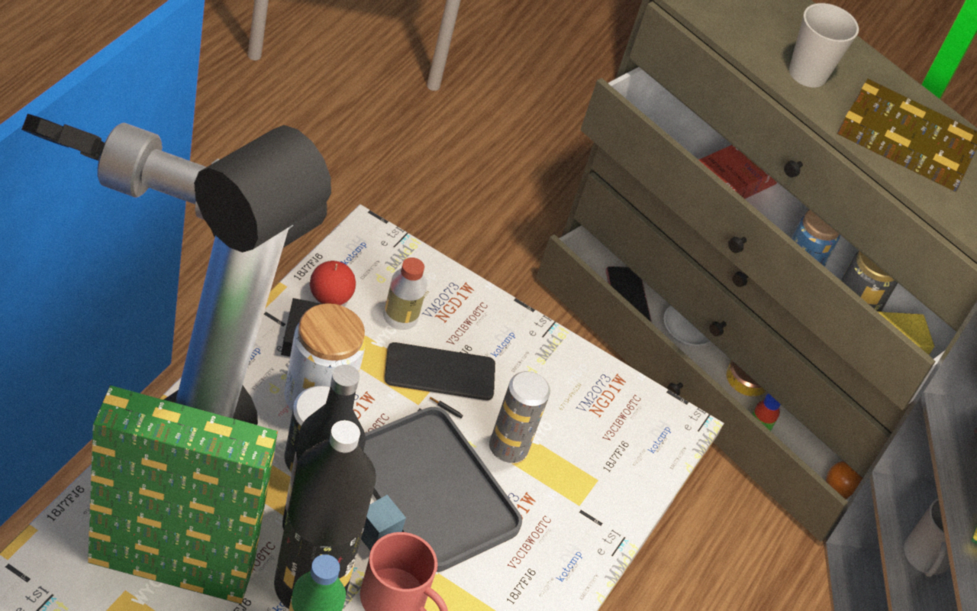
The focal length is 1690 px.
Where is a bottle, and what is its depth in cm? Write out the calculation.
Location: (326, 508)
Endpoints: (287, 509), (364, 524)
Size in pixels = sqrt((364 - 287)^2 + (524 - 509)^2) = 78 px
Real size: about 8.6 cm
Depth = focal length * real size / size in pixels = 1690 * 8.6 / 78 = 186.3 cm
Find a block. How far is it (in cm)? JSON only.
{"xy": [382, 521], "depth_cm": 203.1}
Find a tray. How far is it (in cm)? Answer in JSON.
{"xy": [440, 486], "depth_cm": 213.8}
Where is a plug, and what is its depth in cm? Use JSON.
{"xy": [447, 408], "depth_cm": 221.6}
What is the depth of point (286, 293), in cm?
229.6
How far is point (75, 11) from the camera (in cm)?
351.4
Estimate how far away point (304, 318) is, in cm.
208.7
